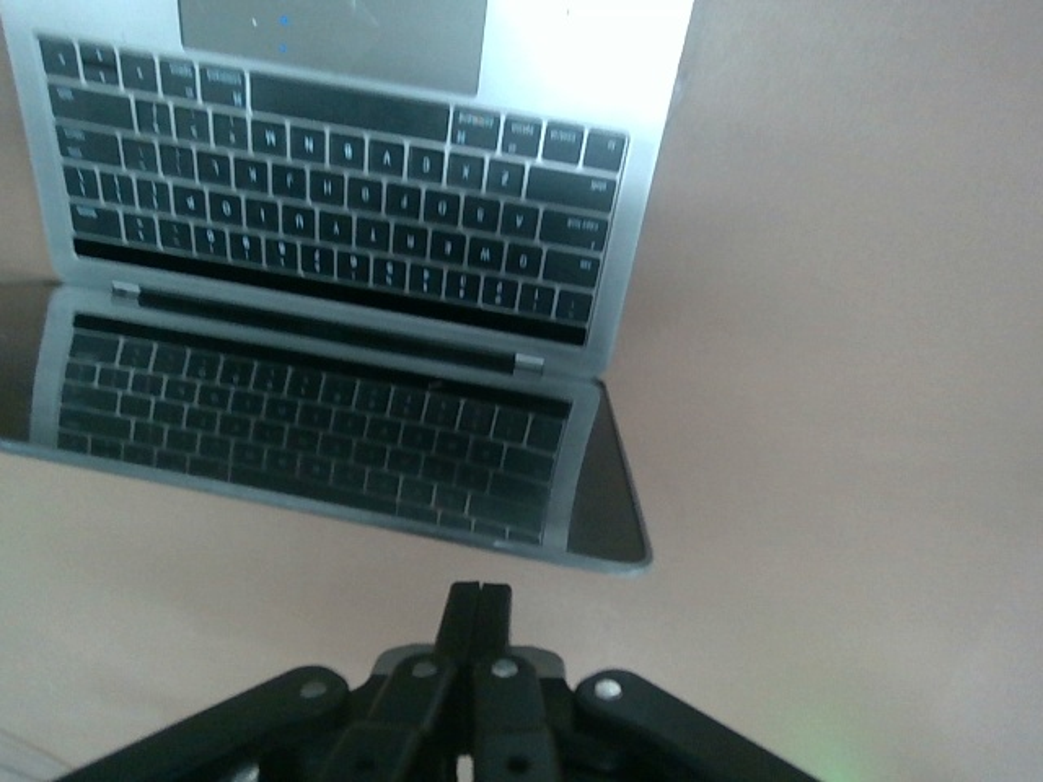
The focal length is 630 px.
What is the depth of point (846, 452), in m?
0.34
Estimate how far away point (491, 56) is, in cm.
27.0
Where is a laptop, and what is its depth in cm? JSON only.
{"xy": [328, 212], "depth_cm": 30.8}
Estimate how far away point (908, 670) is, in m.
0.41
